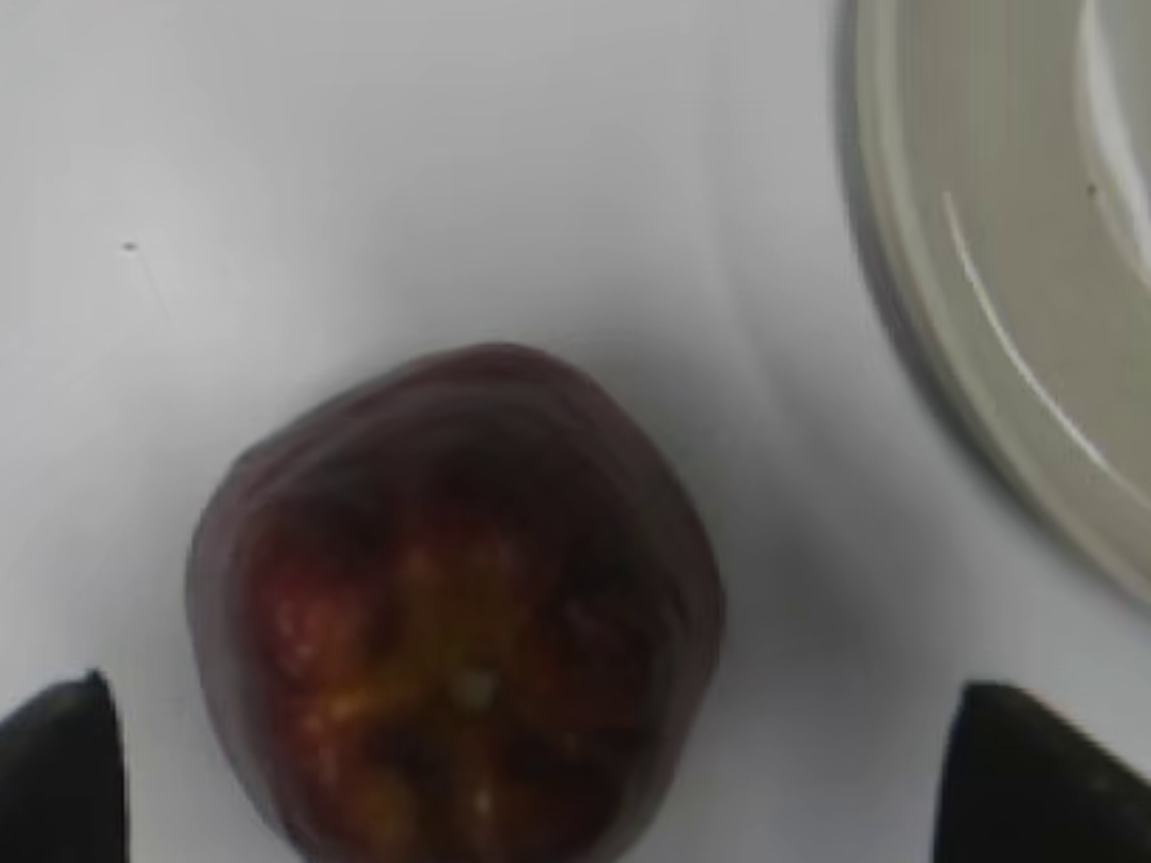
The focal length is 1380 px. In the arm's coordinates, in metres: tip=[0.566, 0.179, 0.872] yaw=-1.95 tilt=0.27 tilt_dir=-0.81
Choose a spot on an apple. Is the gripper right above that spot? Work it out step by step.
Apple: pixel (458, 616)
Where the gripper would land: (490, 675)
Error right in the picture ~ -0.004 m
Error up in the picture ~ 0.006 m
Picture right, in the arm's axes = (cos(yaw), sin(yaw)) = (cos(-1.95), sin(-1.95)) = (-0.370, -0.929)
Picture up, in the arm's axes = (-sin(yaw), cos(yaw)) = (0.929, -0.370)
Move = error right * picture right + error up * picture up = -0.004 * (-0.370, -0.929) + 0.006 * (0.929, -0.370) = (0.007, 0.001) m
New position = tip + move = (0.566, 0.179) + (0.007, 0.001) = (0.573, 0.180) m
Length of the move = sqrt(0.007**2 + 0.001**2) = 0.007 m
Lined up (within 0.02 m)? 0.007 < 0.02, so yes
